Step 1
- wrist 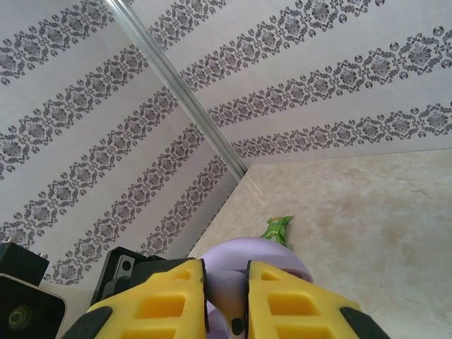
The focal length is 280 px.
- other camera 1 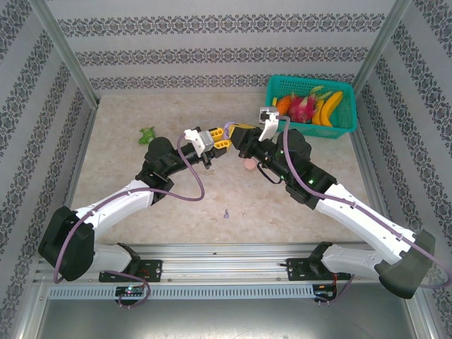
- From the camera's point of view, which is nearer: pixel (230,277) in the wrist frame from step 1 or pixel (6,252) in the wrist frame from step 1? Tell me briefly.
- Pixel (230,277) in the wrist frame from step 1 is closest.
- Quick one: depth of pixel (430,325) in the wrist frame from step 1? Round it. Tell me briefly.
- Depth: 35 cm.
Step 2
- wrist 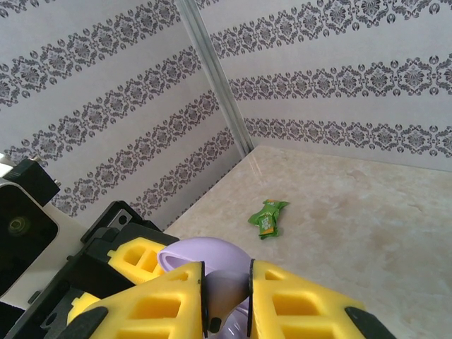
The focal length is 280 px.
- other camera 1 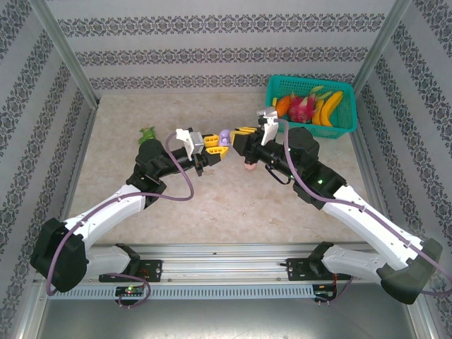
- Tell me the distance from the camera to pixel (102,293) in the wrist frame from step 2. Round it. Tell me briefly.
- Estimated at 15 cm.
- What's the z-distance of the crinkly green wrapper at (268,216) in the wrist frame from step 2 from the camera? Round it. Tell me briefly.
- The depth is 62 cm.
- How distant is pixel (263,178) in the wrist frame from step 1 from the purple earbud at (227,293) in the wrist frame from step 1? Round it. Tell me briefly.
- It comes to 76 cm.
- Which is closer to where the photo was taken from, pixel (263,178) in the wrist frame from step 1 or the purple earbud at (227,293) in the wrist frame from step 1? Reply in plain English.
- The purple earbud at (227,293) in the wrist frame from step 1, by the look of it.
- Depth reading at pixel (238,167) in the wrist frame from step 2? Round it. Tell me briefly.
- Close to 88 cm.
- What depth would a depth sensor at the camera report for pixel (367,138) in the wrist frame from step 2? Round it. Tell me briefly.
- Maybe 63 cm.
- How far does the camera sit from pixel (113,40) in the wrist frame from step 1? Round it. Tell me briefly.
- Depth: 71 cm.
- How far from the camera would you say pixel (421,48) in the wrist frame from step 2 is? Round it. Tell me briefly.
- Roughly 46 cm from the viewpoint.
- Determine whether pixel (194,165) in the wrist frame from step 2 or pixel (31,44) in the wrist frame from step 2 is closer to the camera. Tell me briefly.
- Pixel (31,44) in the wrist frame from step 2, I think.
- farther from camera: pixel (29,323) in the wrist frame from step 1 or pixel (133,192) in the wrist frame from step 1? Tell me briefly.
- Pixel (133,192) in the wrist frame from step 1, by depth.
